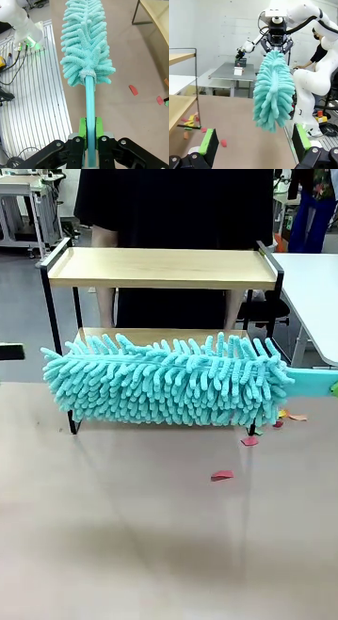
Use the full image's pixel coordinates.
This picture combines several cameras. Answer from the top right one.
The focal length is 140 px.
how far apart the duster at (274, 90) and point (176, 164)
a. 51.7 centimeters
b. 28.4 centimeters
c. 15.6 centimeters
Answer: c.
What is the depth value of the duster at (274, 90)?
a. 2.8 centimeters
b. 5.5 centimeters
c. 20.1 centimeters
d. 10.5 centimeters
Answer: c.
How far is point (239, 133) away from point (184, 138)?
a. 40.1 centimeters
b. 24.5 centimeters
Answer: b.
For this image, determine the depth of point (258, 49).
a. 323.0 centimeters
b. 640.2 centimeters
c. 1268.7 centimeters
d. 2514.4 centimeters
Answer: a.
Give me the direct distance from point (286, 140) to point (183, 155).
a. 30.1 centimeters
b. 60.8 centimeters
c. 21.2 centimeters
d. 42.8 centimeters
Answer: d.
